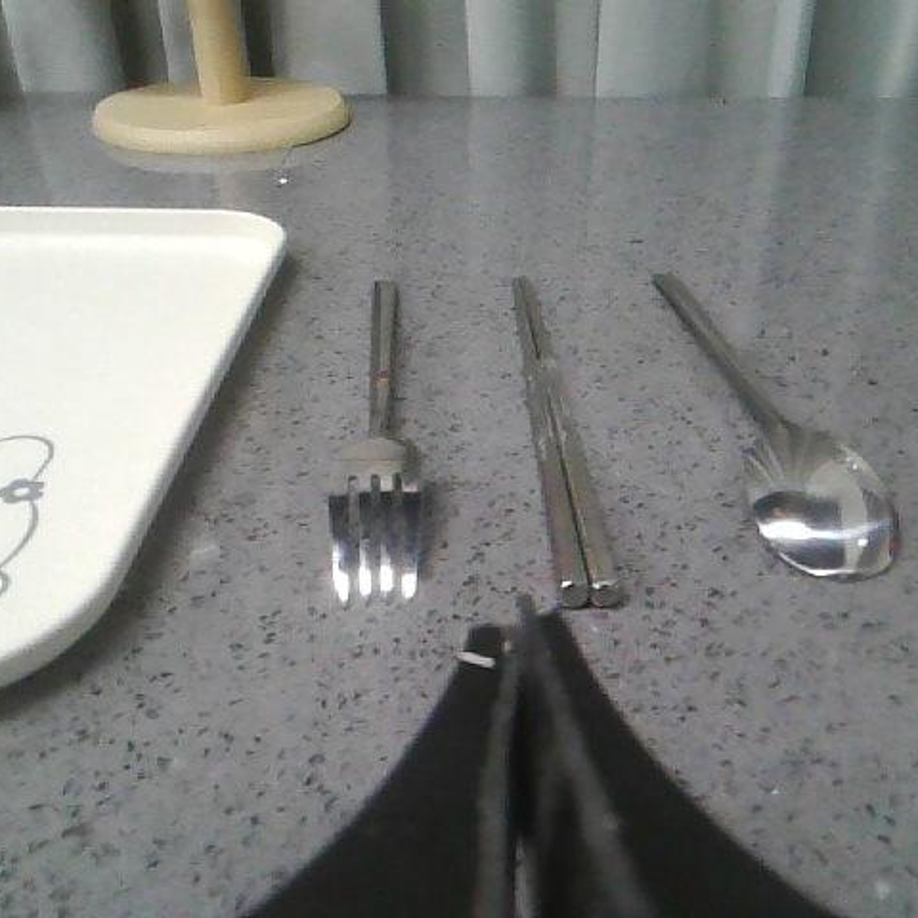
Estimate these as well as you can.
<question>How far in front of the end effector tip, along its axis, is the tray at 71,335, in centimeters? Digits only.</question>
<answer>21.8</answer>
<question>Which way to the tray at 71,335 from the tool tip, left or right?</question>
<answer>left</answer>
